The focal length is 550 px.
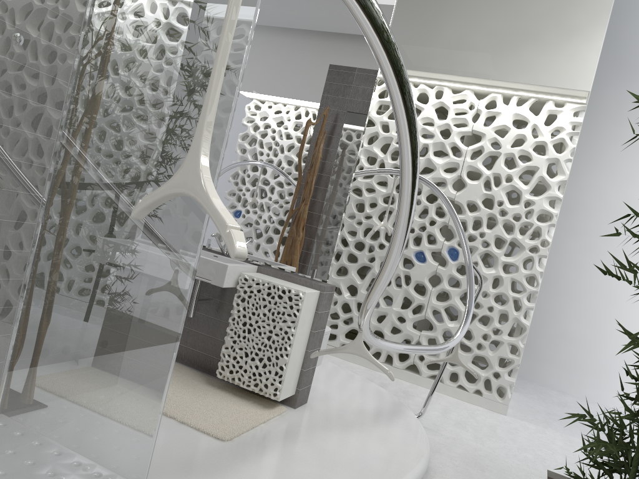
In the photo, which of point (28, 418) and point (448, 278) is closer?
point (28, 418)

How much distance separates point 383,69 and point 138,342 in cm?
135

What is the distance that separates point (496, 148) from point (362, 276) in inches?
111

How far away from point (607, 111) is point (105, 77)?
729 centimetres

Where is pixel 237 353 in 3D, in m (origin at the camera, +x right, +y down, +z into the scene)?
(-0.57, 0.78, 3.81)

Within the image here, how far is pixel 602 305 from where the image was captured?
7.17m

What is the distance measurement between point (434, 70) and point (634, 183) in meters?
3.48

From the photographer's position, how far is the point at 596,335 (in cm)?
717

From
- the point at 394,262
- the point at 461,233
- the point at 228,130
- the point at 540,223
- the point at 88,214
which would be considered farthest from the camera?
the point at 540,223

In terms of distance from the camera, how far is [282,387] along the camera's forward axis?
137 inches

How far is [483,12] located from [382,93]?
1.69m

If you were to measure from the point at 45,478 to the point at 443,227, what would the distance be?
192 inches

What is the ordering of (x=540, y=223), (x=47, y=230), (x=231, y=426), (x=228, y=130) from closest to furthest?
(x=47, y=230), (x=228, y=130), (x=231, y=426), (x=540, y=223)

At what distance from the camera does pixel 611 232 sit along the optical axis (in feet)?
23.6

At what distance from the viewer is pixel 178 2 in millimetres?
1818

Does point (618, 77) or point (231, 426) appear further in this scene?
point (618, 77)

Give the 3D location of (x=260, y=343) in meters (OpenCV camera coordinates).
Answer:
(-0.38, 0.66, 3.53)

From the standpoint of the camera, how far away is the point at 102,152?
65.9 inches

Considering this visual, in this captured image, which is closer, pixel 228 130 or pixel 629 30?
pixel 228 130

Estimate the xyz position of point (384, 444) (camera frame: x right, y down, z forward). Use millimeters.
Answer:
(407, 1281, 3457)

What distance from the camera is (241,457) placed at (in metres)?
2.80

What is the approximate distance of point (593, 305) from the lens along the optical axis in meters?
7.20

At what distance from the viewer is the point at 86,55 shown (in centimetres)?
154
